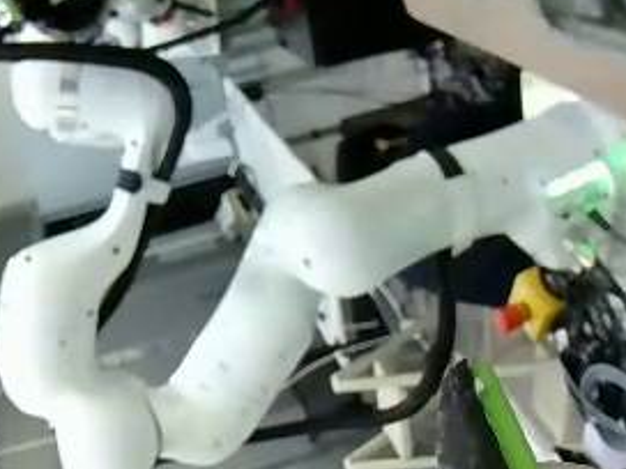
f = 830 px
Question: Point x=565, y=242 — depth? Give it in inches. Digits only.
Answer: 38.7

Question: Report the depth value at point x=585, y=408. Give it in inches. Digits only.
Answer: 43.7

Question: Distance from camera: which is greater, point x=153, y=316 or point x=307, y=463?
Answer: point x=153, y=316

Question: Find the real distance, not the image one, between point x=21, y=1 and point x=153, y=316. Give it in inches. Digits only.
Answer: 162.9

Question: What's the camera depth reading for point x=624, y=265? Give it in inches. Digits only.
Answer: 37.4

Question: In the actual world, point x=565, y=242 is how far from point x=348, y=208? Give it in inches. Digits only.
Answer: 11.2

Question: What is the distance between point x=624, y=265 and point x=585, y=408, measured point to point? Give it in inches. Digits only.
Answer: 10.1

